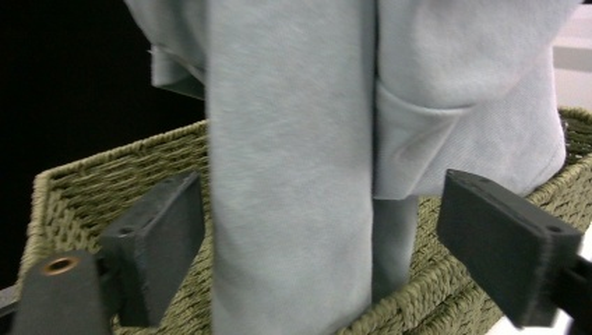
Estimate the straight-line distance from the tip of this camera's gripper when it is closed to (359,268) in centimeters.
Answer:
3.7

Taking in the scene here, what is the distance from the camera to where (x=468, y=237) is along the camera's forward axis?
82 millimetres

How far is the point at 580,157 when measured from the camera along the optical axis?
0.772ft

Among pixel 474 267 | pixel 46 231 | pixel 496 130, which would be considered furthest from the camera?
pixel 46 231

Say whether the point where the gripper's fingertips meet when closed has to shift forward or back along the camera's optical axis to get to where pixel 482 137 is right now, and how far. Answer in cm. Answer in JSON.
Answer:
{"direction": "forward", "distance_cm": 1.9}

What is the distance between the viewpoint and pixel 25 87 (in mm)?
620

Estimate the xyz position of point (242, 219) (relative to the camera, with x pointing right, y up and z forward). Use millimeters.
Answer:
(-17, -17, 99)

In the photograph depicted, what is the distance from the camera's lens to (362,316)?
0.392 ft

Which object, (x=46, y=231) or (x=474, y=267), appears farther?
(x=46, y=231)

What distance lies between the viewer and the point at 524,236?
0.064 m

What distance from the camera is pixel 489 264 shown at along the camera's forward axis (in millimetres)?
75

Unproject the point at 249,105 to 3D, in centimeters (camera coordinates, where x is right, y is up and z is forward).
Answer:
(-1.4, 1.8, 9.0)

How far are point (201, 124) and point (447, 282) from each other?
25.4 centimetres

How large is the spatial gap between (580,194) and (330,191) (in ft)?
0.625

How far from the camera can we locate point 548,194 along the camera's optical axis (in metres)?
0.161

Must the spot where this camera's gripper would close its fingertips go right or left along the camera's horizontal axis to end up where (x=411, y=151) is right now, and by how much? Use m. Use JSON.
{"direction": "right", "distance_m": 0.034}

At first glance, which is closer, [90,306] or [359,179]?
[90,306]

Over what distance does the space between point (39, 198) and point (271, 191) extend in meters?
0.222

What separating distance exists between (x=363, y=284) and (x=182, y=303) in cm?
20.7

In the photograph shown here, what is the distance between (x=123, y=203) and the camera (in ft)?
0.968

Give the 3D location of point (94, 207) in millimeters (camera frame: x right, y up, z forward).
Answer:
(-189, -38, 283)

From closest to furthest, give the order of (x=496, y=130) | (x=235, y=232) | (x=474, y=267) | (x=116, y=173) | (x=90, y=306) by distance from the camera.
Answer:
1. (x=90, y=306)
2. (x=474, y=267)
3. (x=235, y=232)
4. (x=496, y=130)
5. (x=116, y=173)

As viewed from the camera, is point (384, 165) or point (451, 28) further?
point (384, 165)

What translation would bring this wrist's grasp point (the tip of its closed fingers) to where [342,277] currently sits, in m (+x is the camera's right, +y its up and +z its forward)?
(0.009, -0.035, 0.002)

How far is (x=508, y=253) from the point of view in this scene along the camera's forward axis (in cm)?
6.9

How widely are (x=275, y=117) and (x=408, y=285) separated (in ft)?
0.300

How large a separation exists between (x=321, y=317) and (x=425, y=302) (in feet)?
0.151
